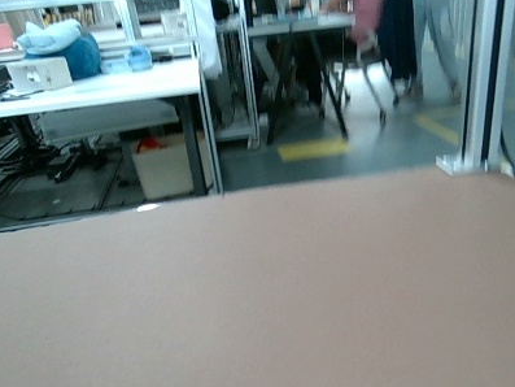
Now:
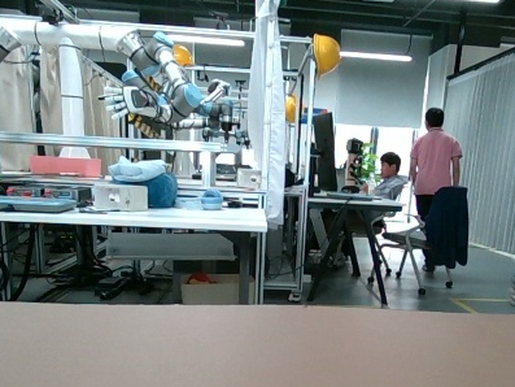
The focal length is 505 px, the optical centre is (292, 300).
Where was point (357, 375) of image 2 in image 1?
[260, 266]
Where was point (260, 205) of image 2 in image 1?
[193, 55]
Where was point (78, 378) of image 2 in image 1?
[25, 313]
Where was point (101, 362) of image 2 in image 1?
[43, 294]
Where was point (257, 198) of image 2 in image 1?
[188, 46]
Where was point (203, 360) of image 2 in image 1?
[129, 275]
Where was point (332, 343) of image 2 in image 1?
[243, 235]
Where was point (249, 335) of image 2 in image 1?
[170, 240]
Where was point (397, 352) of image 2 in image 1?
[299, 234]
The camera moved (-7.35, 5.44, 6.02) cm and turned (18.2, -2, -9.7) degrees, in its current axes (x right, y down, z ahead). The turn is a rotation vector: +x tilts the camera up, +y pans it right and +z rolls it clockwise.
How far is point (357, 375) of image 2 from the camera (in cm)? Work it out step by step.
Match in image 1: (260, 266)
Lens distortion: small
Corrected for the turn = (260, 266) rotated by (-18.2, 2, 9.7) degrees = (270, 425)
Shift in x = 270 - 357 = -87 px
Pixels from centre = 270 - 292 = -22 px
Depth = (focal length × move right - pixels from centre × move ahead) / shift = (505 × (-7.35) - (-22) × 6.02) / (-87) = (-3711.75 - (-132.44)) / (-87) = -3579.31 / (-87) = 41.1 cm
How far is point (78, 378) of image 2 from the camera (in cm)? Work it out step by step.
Match in image 1: (25, 313)
Lens distortion: small
Corrected for the turn = (25, 313) rotated by (-18.2, 2, 9.7) degrees = (23, 431)
Shift in x = 23 - 78 = -55 px
Pixels from centre = 23 - 292 = -269 px
Depth = (focal length × move right - pixels from centre × move ahead) / shift = (505 × (-7.35) - (-269) × 6.02) / (-55) = (-3711.75 - (-1619.38)) / (-55) = -2092.37 / (-55) = 38.0 cm
